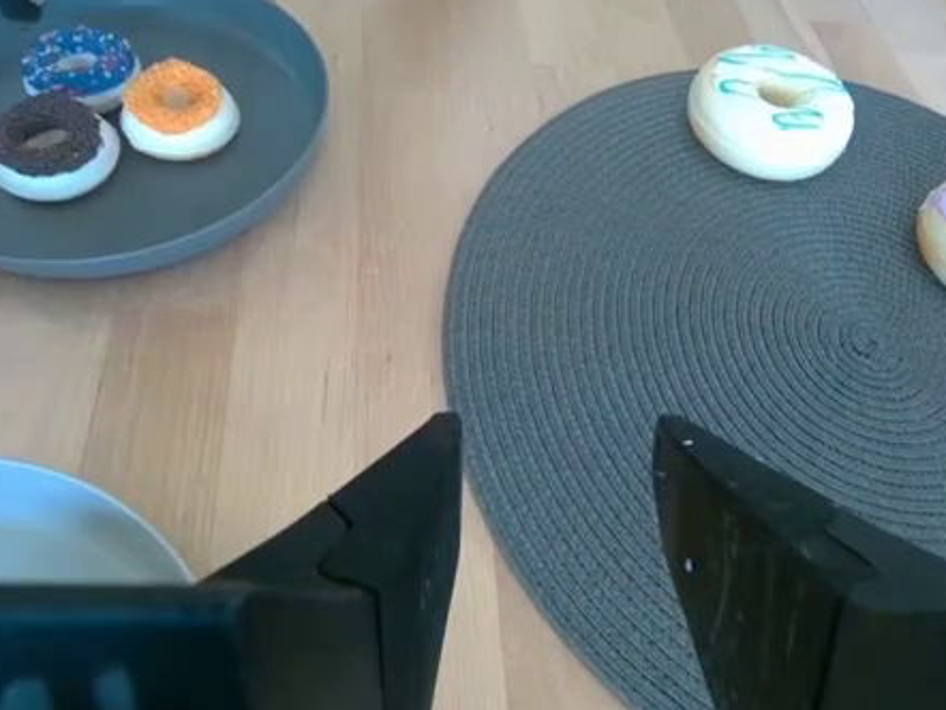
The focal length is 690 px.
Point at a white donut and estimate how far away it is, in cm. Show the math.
Position in the image: (771, 107)
Edges: (696, 76), (841, 149)
Apparent size = √((841 - 696)² + (149 - 76)²) = 162 px
True size ≈ 8.2 cm
Depth = focal length · true size / apparent size = 690 · 8.2 / 162 = 34.9 cm
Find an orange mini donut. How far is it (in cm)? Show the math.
Position in the image: (182, 118)
Edges: (138, 75), (213, 151)
Apparent size = √((213 - 138)² + (151 - 75)²) = 107 px
True size ≈ 5.1 cm
Depth = focal length · true size / apparent size = 690 · 5.1 / 107 = 32.9 cm
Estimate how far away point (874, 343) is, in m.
0.305
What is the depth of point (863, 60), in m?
0.433
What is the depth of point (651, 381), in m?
0.281
